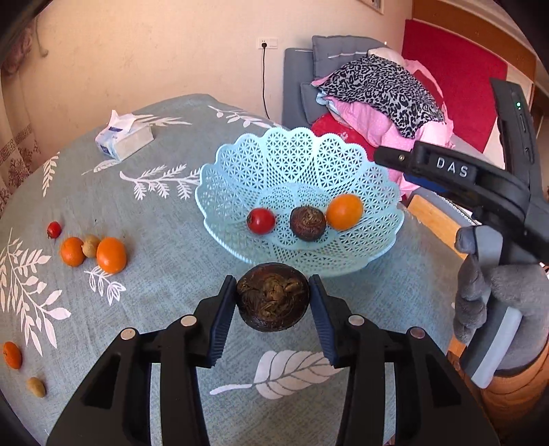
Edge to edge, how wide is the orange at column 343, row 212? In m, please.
0.036
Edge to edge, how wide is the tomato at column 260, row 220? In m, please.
0.029
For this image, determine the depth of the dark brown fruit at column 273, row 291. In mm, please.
104
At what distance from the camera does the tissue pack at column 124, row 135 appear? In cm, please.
29.8
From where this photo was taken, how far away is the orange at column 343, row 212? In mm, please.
210
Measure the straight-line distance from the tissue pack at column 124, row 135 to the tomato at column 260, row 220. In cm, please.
32.4
